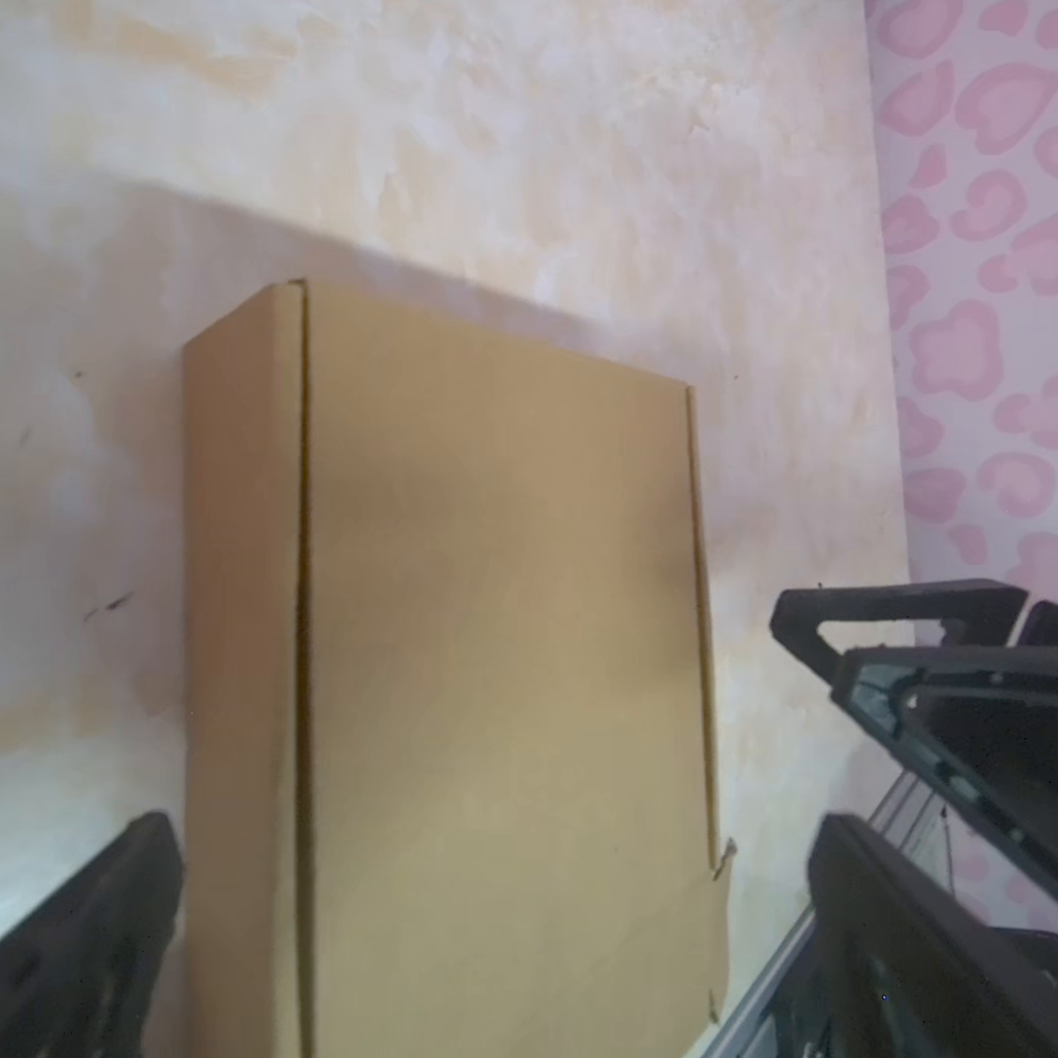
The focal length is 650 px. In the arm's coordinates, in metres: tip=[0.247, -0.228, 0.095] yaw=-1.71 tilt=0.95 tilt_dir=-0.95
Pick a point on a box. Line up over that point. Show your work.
Box: pixel (455, 870)
Spot straight below the gripper: (342, 797)
Error right in the image ≈ 0.028 m
Error up in the image ≈ -0.019 m
Image right, in the arm's axes = (cos(yaw), sin(yaw)) = (cos(-1.71), sin(-1.71)) = (-0.139, -0.990)
Image up, in the arm's axes = (-sin(yaw), cos(yaw)) = (0.990, -0.139)
Move = error right × image right + error up × image up = 0.028 × (-0.139, -0.990) + (-0.019) × (0.990, -0.139) = (-0.023, -0.025) m
Goal = tip + move = (0.247, -0.228) + (-0.023, -0.025) = (0.224, -0.253) m
Length of the move = √((-0.023)² + (-0.025)²) = 0.034 m
Lined up before moving (within 0.02 m)? 0.034 ≥ 0.02, so no
